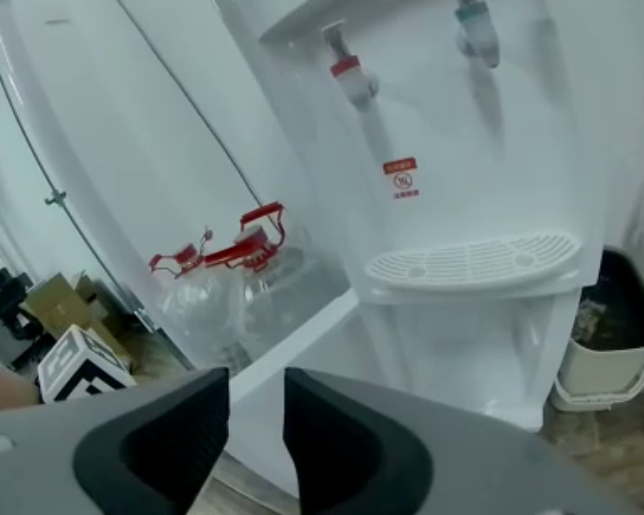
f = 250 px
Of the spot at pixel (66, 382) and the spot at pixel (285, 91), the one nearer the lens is the spot at pixel (66, 382).
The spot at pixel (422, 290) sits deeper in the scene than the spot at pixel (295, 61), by 9 cm.
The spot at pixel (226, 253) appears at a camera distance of 37 cm.
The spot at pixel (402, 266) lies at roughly 30 cm from the camera.
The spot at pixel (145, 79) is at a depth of 48 cm.
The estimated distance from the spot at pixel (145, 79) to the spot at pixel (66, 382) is 73 cm.
